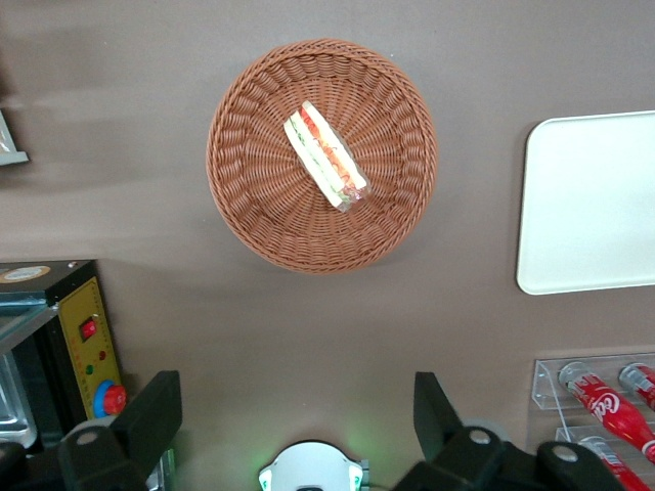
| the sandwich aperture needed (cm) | 5 |
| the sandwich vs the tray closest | sandwich |
